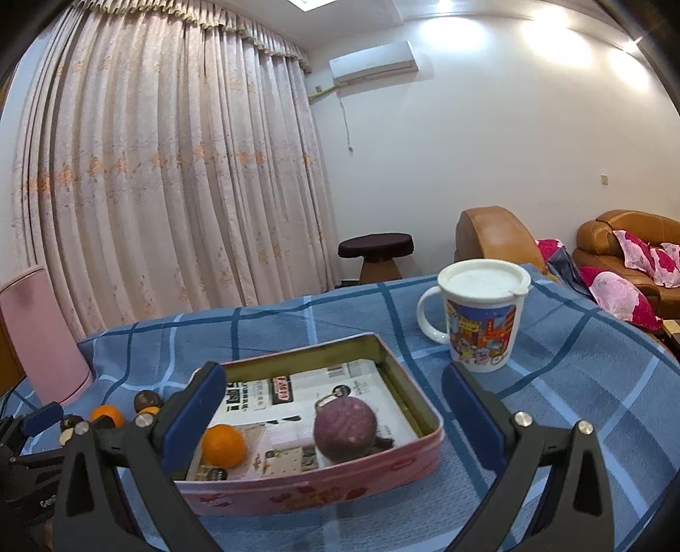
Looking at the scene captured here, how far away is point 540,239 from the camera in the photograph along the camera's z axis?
1.79 metres

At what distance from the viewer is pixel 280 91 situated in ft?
5.79

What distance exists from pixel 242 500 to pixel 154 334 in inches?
12.63

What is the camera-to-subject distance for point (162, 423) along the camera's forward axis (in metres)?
0.06

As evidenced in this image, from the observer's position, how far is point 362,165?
230.3cm

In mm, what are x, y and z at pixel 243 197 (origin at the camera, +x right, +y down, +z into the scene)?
(-567, -597, 1528)

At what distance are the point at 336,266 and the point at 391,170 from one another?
110.0 cm

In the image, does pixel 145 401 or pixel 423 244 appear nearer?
pixel 145 401

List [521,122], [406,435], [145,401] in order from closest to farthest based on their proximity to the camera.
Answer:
[406,435] < [145,401] < [521,122]

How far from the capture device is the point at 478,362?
9.06 inches

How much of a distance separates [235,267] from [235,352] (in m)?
1.27

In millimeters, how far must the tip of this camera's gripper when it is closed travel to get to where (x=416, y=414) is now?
111

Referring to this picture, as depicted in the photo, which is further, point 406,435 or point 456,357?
point 456,357

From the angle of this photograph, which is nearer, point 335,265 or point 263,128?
point 263,128

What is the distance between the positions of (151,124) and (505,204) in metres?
2.66

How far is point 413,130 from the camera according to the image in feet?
6.45

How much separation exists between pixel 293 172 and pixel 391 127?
40.09 inches

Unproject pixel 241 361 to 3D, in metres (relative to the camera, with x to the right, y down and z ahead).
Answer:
(-0.095, 0.075, 0.257)

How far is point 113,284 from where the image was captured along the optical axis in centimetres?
82.5

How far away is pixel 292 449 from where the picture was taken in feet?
0.62

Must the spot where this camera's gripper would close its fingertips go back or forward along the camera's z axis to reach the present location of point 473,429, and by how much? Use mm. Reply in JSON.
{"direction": "back", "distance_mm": 56}

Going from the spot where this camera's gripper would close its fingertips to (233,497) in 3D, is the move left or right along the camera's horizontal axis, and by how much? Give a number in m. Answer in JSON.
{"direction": "left", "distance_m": 0.064}

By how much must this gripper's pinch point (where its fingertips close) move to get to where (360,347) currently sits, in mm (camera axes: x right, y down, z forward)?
(30, 25, 149)

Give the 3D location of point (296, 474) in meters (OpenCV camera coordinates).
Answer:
(-0.021, 0.106, 0.122)

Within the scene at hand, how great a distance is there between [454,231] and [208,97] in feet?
7.44

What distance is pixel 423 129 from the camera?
191.8 centimetres

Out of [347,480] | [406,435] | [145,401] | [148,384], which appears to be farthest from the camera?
[148,384]
